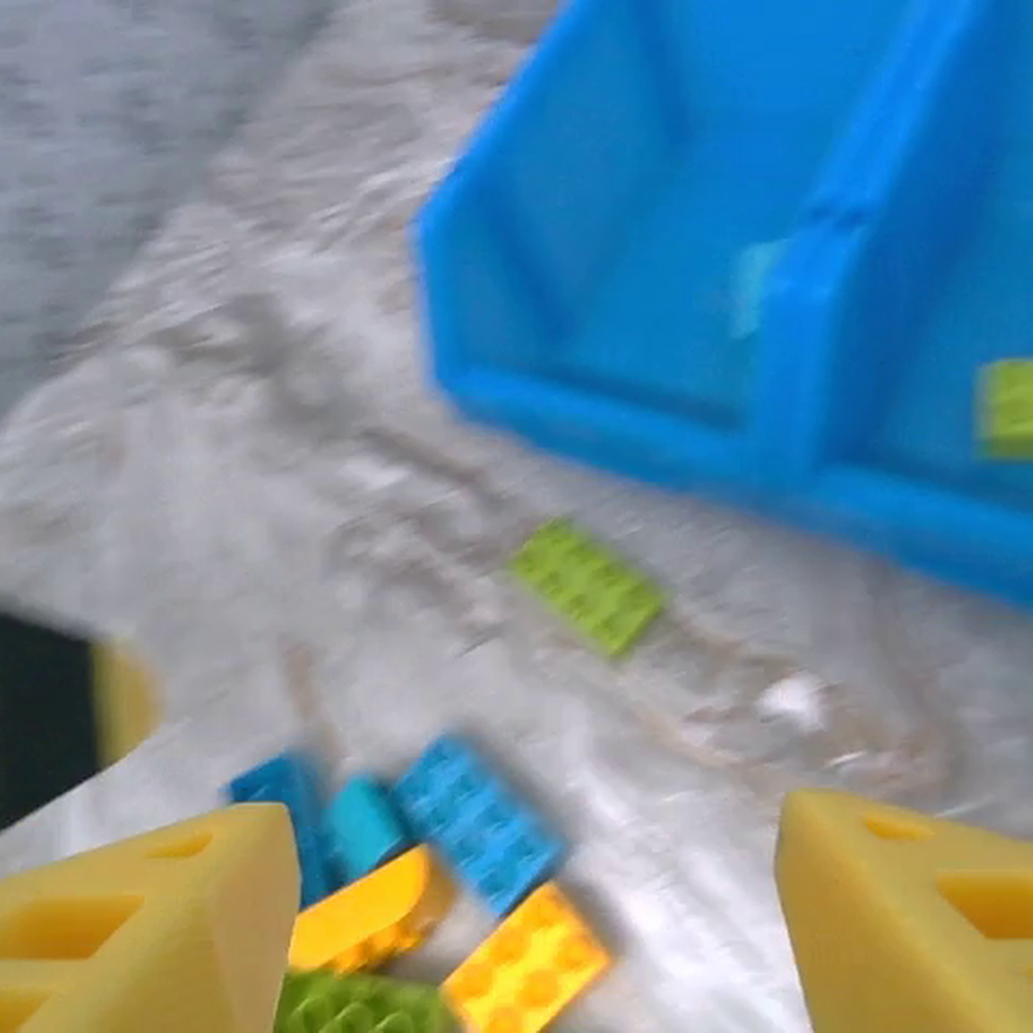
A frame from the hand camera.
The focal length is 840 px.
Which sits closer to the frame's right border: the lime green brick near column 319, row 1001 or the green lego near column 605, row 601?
the green lego

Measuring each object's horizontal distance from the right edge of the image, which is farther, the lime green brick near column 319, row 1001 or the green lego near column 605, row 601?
the lime green brick

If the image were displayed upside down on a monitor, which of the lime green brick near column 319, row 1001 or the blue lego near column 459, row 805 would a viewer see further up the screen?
the lime green brick

